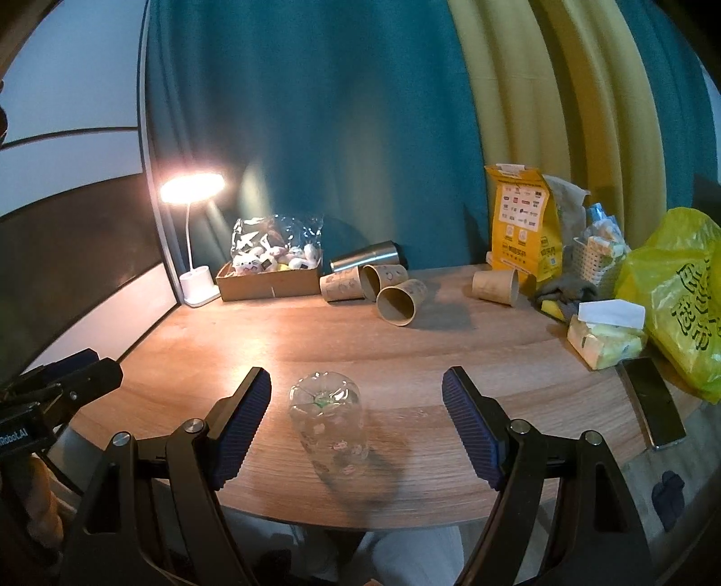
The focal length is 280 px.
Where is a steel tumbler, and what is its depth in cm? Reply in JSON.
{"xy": [367, 257], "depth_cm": 62.9}
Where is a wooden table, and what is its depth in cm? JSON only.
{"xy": [450, 352], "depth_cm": 40.1}
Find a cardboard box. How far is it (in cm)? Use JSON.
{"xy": [271, 280], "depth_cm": 62.5}
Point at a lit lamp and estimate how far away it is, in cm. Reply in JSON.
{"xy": [192, 189], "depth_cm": 54.0}
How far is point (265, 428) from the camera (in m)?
0.30
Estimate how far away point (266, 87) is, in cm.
51.1
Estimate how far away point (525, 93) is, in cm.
44.9
